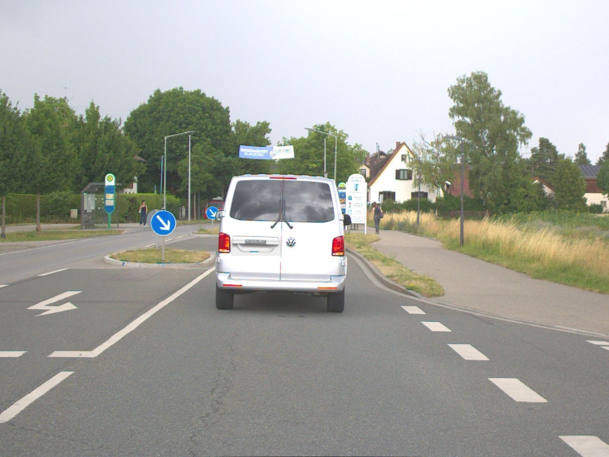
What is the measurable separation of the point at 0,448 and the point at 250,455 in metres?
1.57

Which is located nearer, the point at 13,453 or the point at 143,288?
the point at 13,453

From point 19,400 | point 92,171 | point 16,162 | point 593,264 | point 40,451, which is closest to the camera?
point 40,451

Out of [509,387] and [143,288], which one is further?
[143,288]

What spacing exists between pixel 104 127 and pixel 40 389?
2592 inches

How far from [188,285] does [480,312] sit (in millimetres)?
6329

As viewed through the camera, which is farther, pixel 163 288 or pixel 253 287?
pixel 163 288

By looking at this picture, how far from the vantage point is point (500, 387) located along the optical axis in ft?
36.6

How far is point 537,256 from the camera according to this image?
117ft

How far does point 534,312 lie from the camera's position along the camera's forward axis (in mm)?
19654

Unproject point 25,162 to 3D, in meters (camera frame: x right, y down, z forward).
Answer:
(-12.32, -2.90, 57.55)

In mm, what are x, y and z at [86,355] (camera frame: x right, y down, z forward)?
(-2168, 1253, 12983)

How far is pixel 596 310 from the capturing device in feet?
66.8

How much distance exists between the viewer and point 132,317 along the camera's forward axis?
17441 mm

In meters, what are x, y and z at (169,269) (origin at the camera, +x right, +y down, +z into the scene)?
(-3.03, 0.91, 29.42)

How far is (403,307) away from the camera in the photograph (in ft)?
66.8

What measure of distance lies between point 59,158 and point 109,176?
16.8 m

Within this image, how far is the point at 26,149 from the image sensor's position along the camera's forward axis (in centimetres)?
5770

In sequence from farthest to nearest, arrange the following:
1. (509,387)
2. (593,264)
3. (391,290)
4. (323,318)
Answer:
(593,264) > (391,290) > (323,318) > (509,387)

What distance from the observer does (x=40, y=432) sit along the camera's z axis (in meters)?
8.65

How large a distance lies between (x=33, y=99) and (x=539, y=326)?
44678 millimetres

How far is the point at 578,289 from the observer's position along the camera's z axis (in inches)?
1009

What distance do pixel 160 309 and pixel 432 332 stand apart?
439 centimetres
